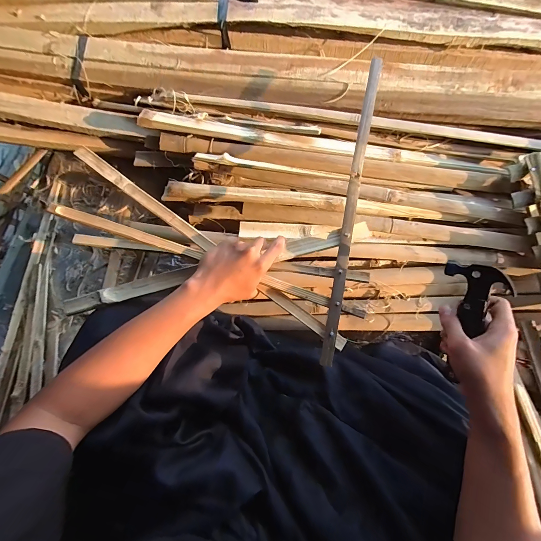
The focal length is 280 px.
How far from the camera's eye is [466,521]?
30.3 centimetres

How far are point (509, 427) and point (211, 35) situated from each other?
2.859 feet

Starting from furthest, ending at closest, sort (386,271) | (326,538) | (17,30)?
(17,30) → (386,271) → (326,538)

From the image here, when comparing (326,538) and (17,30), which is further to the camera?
(17,30)

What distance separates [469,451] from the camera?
1.059 feet

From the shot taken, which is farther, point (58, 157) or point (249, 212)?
point (58, 157)

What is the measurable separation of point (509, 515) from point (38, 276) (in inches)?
34.76

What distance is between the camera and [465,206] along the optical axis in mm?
505

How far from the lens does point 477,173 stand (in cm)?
50.6

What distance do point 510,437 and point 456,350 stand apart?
9.4 centimetres

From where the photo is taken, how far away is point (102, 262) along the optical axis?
0.665m

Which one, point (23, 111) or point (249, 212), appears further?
point (23, 111)

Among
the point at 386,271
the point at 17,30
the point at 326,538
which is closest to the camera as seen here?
the point at 326,538

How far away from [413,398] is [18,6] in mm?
1181

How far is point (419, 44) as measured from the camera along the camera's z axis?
58.4 centimetres

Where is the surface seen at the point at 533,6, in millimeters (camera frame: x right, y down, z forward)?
(521, -525, 552)

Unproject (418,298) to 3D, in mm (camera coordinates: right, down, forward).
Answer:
(288, 54, 542)

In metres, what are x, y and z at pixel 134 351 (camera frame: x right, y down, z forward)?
(-0.170, 0.101, 0.348)

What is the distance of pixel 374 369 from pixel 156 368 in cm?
34.4

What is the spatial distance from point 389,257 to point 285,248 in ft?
0.770

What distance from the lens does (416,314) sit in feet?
1.748

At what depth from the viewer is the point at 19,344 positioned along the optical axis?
603 millimetres

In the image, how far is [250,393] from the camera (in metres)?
0.487
